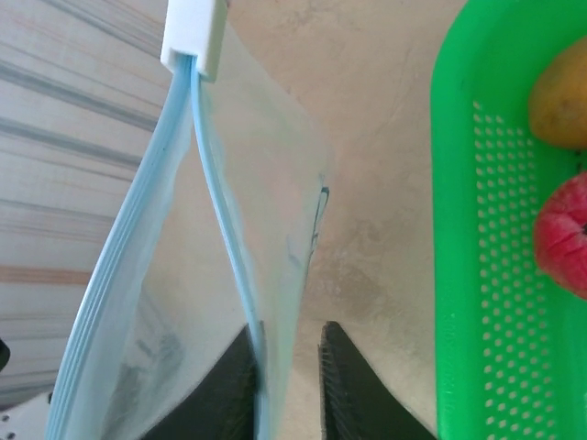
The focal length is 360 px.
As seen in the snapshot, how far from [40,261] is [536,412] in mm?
673

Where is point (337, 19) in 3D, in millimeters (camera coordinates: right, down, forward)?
(50, -213, 386)

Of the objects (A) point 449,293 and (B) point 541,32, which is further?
(B) point 541,32

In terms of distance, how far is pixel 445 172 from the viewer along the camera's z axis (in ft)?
0.579

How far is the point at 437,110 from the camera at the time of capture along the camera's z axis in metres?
0.185

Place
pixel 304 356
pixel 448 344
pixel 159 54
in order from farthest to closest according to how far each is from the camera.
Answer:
pixel 159 54
pixel 304 356
pixel 448 344

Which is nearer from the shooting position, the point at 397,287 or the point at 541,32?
the point at 541,32

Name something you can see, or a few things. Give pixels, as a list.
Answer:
- white slider (194, 33)

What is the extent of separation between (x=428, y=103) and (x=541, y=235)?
158mm

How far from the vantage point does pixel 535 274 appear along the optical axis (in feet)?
0.661

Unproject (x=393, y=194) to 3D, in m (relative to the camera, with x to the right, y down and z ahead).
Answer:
(0.086, -0.019, 0.304)

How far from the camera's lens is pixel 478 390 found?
6.19 inches

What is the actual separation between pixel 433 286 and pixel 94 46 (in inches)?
22.08

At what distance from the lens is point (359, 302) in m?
0.311

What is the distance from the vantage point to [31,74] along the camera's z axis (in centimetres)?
49.5

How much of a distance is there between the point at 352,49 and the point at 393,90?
0.077 m

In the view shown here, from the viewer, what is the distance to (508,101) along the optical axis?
0.654 feet

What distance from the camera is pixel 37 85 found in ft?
1.647
